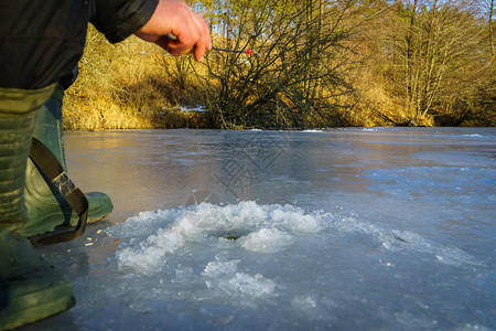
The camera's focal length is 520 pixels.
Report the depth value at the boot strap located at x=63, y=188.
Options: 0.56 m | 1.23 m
1.23 m

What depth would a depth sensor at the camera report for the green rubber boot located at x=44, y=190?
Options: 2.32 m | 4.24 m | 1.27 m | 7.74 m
1.27 m

